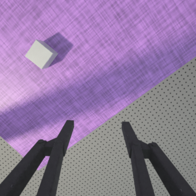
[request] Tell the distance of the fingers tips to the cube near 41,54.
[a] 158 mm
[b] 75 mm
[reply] [a] 158 mm
